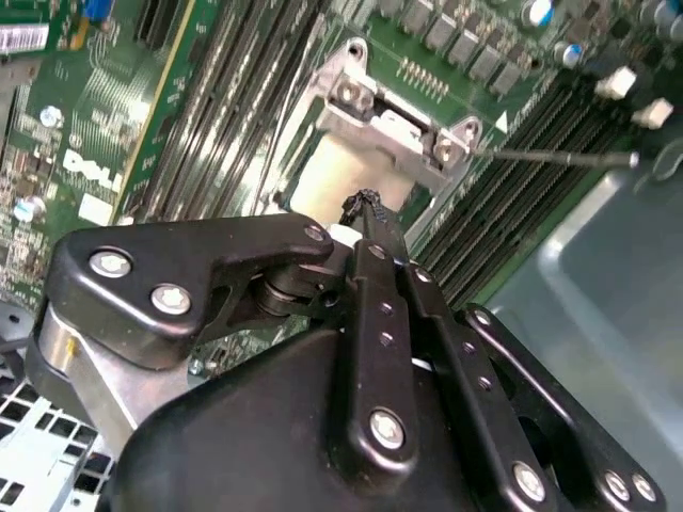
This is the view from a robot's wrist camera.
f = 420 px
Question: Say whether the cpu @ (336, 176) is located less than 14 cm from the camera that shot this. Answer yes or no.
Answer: no

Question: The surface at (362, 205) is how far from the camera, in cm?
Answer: 16.5 cm

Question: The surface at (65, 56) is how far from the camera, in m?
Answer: 0.159 m

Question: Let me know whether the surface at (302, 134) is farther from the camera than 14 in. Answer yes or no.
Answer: no

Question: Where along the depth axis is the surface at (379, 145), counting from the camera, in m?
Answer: 0.170 m

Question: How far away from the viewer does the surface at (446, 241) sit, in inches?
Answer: 7.8 in

